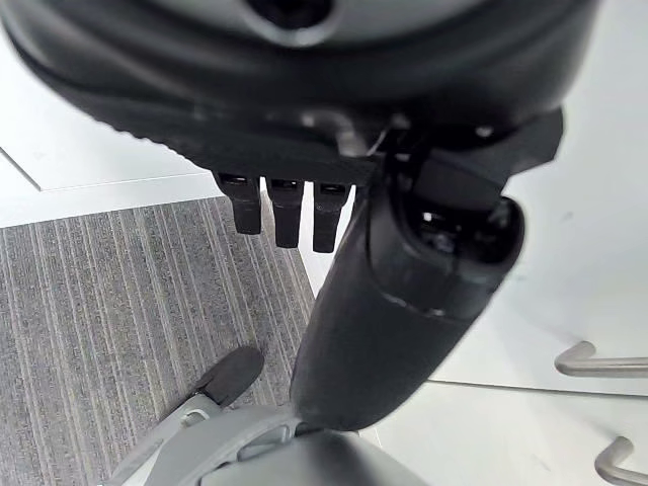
(1) which is deeper the surface at (399, 146) or the surface at (52, 330)
Solution: the surface at (52, 330)
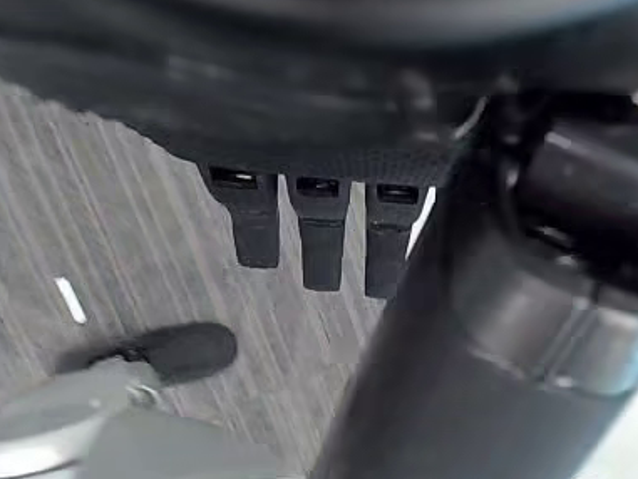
(2) which is deeper the surface at (9, 181) or the surface at (402, 451)
Solution: the surface at (9, 181)
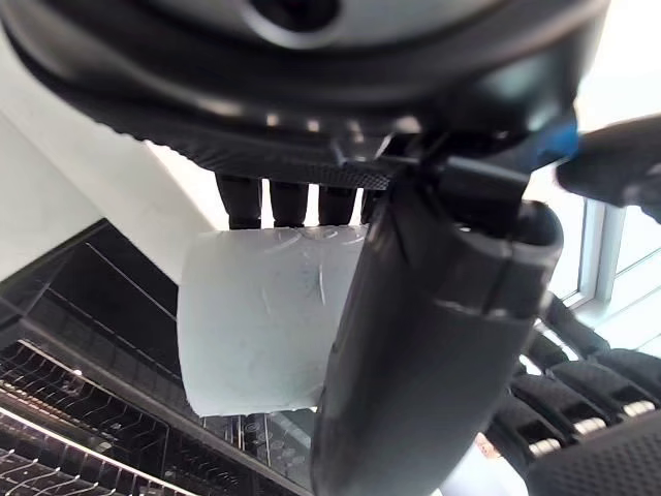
(3) which is deeper the surface at (560, 366) or the surface at (259, 252)
Solution: the surface at (560, 366)
